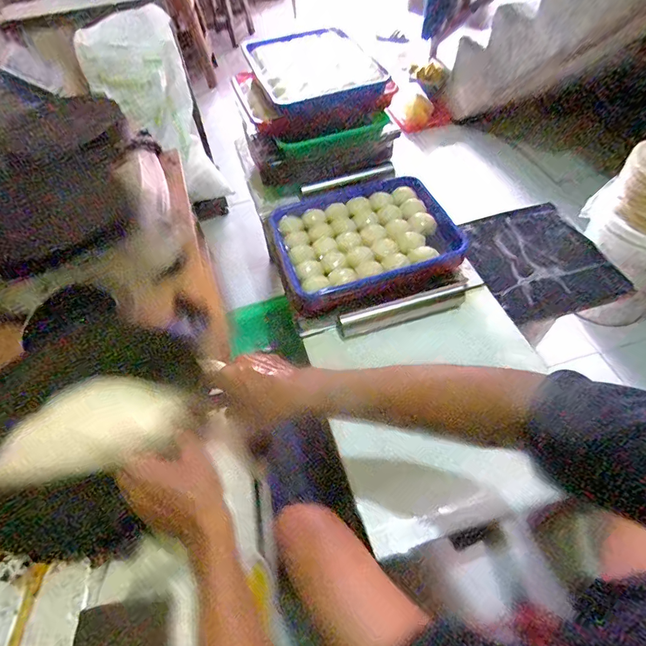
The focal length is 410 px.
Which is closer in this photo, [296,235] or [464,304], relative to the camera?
[464,304]

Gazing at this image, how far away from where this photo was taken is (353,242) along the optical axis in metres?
0.844

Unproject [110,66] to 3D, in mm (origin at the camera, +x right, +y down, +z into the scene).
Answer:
(-702, -849, 1351)

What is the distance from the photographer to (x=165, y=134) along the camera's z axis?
4.951 feet

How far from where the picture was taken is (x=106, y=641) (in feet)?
1.495

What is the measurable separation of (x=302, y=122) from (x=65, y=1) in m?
1.407

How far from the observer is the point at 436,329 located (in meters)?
0.766

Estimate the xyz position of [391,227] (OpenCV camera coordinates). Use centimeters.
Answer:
(14.4, -20.1, 86.1)

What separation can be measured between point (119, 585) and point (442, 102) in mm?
2149

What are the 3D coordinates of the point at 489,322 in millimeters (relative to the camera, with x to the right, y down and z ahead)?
(309, -1, 760)

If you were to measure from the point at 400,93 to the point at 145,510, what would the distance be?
2.077 m

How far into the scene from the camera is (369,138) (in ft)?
2.988

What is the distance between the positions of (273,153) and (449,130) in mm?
1266

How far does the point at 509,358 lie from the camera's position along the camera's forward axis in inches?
28.94

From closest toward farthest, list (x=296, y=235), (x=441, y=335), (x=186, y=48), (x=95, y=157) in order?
(x=441, y=335)
(x=296, y=235)
(x=95, y=157)
(x=186, y=48)

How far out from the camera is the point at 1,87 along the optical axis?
1.129 metres

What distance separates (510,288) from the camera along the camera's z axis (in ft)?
3.196

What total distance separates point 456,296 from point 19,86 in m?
1.331

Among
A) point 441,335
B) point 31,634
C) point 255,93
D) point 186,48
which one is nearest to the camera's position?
point 31,634

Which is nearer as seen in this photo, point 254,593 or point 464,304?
point 254,593

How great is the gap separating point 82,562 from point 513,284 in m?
0.963

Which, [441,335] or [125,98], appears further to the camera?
[125,98]

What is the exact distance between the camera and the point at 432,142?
76.87 inches
